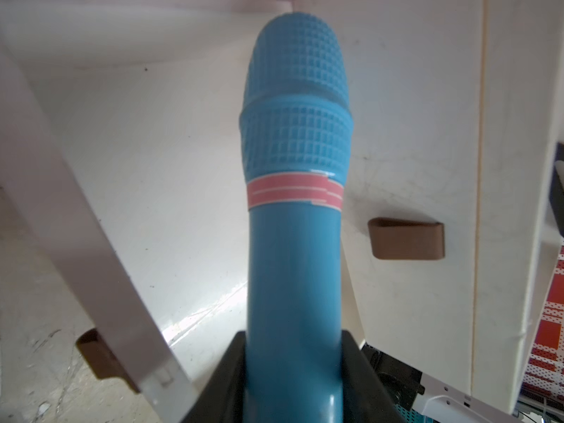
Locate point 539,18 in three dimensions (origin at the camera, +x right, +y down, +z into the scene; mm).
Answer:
(80, -56, 69)

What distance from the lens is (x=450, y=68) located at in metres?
0.089

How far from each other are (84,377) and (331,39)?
10.41 inches

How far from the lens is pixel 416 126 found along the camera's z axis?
10.7 cm

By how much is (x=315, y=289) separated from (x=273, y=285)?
0.013m

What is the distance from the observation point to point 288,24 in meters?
0.077

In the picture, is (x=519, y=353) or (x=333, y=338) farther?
(x=519, y=353)

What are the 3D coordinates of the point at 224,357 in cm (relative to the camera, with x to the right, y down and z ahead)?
(-1.9, 4.5, 7.9)

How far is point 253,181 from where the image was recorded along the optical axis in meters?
0.077

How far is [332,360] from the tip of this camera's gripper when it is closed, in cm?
2.7

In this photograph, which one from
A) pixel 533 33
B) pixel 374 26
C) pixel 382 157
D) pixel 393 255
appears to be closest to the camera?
pixel 533 33

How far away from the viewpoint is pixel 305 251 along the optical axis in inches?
2.79

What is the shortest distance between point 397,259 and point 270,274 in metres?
0.118

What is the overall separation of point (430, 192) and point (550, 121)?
0.159 ft

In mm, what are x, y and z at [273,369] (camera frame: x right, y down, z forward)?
(-2, 42, 69)

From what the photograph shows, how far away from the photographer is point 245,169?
0.080 m

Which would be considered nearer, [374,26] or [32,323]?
[374,26]

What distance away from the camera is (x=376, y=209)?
5.76 inches

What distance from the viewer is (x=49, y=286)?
17.1 cm

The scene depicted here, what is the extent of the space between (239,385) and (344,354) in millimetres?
35

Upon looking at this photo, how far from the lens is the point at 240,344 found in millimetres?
84

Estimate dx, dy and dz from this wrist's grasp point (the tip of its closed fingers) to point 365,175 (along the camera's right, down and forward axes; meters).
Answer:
(0.046, -0.070, 0.043)

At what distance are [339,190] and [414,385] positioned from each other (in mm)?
484

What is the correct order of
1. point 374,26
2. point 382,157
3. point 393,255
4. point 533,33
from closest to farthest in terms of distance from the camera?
point 533,33
point 374,26
point 382,157
point 393,255

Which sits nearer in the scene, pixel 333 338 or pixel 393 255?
pixel 333 338

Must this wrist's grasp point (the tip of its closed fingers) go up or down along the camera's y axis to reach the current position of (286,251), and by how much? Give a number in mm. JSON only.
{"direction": "up", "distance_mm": 38}

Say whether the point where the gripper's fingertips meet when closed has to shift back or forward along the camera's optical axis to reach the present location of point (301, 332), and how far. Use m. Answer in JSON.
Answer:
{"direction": "back", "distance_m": 0.027}
